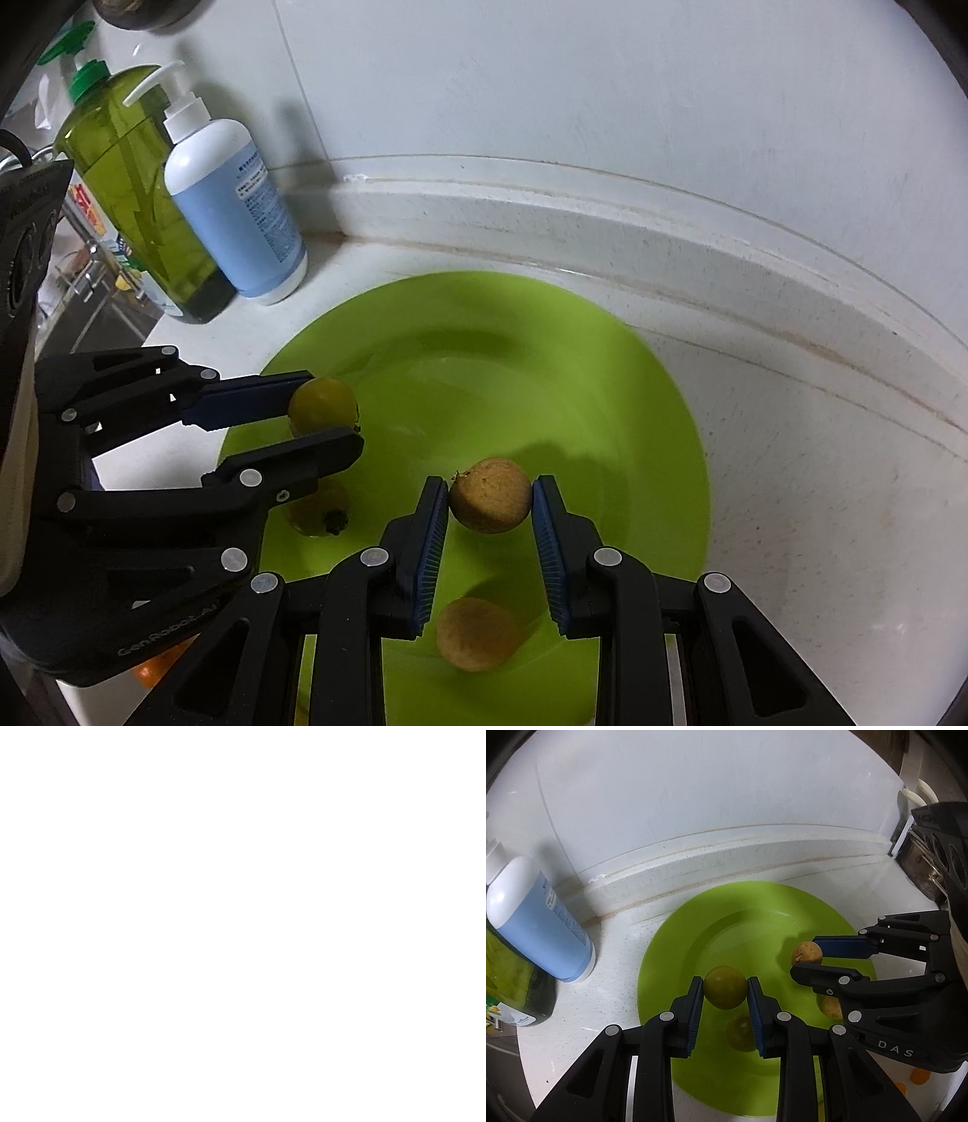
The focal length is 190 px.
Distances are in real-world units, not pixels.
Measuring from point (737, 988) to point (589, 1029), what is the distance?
147 mm

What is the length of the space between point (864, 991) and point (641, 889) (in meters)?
0.22

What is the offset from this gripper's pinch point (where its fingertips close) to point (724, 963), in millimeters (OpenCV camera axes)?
(0, -10, 31)

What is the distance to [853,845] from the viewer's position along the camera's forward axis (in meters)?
0.28

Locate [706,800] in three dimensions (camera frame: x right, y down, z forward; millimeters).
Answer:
(-18, -136, 152)

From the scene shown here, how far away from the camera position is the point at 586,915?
178mm

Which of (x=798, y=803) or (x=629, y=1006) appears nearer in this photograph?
(x=629, y=1006)

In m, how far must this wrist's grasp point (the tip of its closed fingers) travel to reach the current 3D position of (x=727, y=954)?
0.04

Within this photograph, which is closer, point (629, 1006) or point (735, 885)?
point (629, 1006)

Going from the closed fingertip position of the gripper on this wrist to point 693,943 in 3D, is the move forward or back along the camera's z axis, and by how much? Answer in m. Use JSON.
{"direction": "forward", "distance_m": 0.032}

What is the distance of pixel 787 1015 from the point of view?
78 millimetres

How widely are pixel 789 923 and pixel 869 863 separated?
1.063 ft

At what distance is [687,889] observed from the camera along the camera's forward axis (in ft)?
0.72

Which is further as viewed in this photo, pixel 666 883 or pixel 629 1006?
pixel 666 883

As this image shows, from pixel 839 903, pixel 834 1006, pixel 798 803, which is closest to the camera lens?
pixel 834 1006

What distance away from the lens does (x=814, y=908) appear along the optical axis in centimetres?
18.5

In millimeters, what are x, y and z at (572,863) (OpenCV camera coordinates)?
(-160, -74, 135)

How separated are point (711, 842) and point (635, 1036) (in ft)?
0.65

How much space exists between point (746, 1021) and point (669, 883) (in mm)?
168

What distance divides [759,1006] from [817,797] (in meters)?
0.27

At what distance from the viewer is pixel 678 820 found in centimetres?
16.0

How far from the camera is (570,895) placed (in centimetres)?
15.3

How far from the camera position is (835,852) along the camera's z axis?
10.79 inches

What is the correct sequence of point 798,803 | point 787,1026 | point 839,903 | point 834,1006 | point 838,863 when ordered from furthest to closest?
point 838,863
point 839,903
point 798,803
point 834,1006
point 787,1026

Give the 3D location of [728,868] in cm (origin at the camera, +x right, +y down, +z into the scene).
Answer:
(0.5, -8.3, 22.1)

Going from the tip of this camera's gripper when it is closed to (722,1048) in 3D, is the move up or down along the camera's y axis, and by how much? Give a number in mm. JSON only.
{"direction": "down", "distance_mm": 50}

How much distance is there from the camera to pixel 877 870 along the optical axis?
0.29 m
